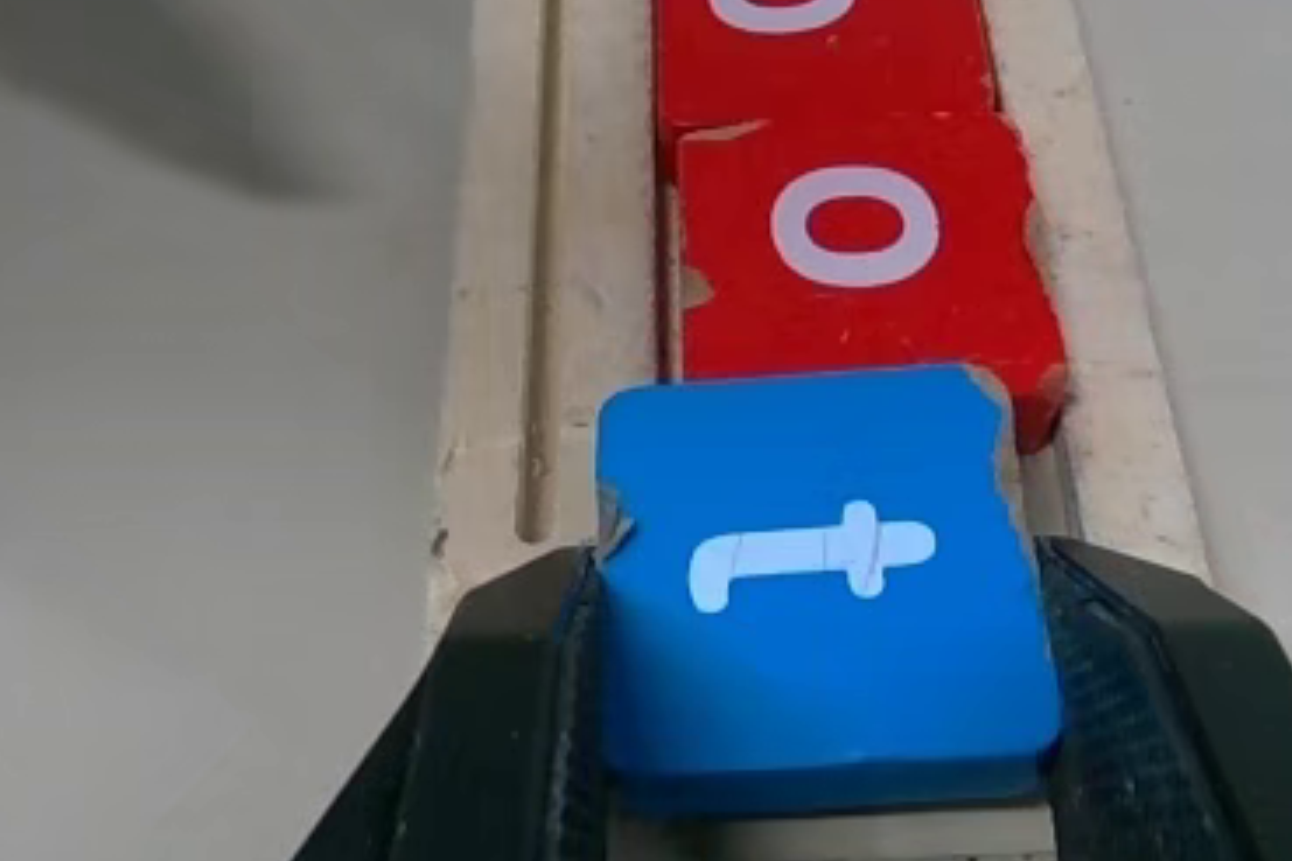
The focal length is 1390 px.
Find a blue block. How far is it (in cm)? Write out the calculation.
Pixel: (828, 642)
Edges: (807, 374), (838, 807)
Span in the image = √((838 - 807)² + (807 - 374)²) = 434 px
Actual span ≈ 3.0 cm
Depth = focal length × actual span / span in the image = 1390 × 3.0 / 434 = 9.6 cm
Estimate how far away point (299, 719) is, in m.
0.10
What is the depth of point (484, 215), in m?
0.13
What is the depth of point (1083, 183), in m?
0.12
